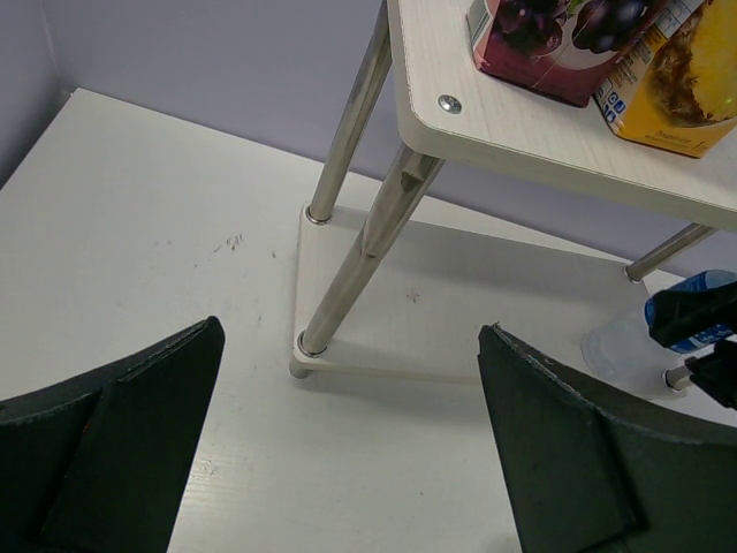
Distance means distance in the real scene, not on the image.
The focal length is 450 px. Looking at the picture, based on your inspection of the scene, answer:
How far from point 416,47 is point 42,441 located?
0.222 meters

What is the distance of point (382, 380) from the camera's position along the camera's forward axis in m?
0.508

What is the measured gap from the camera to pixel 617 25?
20.3 centimetres

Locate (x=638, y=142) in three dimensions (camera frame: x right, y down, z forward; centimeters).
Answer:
(15.1, -7.6, 24.9)

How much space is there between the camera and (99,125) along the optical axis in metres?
0.558

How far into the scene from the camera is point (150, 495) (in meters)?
0.103

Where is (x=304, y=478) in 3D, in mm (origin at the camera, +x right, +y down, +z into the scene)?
(-60, 191, 430)

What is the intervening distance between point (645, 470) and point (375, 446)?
0.433 m

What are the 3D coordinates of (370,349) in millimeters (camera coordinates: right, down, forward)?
(3, 70, 449)

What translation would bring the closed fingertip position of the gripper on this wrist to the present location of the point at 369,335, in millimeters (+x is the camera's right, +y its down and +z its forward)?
(8, 39, 307)

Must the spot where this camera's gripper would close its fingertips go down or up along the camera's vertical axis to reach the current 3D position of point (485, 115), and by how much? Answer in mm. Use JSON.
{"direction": "up", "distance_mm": 95}

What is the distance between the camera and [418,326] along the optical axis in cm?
48.1

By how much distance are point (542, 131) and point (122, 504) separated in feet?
0.735

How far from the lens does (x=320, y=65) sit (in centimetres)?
53.4

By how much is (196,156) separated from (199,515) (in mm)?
421

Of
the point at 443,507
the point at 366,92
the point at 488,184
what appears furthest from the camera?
the point at 488,184

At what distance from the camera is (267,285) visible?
1.710 feet

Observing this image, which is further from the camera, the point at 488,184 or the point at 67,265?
the point at 488,184

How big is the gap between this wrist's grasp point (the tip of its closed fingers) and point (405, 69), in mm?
135

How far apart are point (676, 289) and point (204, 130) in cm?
58.3

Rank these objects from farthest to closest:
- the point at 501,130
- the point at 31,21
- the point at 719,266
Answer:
the point at 719,266, the point at 31,21, the point at 501,130

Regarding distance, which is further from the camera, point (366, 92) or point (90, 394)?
point (366, 92)

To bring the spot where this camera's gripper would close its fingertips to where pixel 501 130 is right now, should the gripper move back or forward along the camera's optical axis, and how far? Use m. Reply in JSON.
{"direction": "forward", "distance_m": 0.061}

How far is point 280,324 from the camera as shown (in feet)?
1.648

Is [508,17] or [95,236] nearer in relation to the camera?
[508,17]

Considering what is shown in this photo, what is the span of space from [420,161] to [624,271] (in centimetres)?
54.2

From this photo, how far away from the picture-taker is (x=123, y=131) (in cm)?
56.6
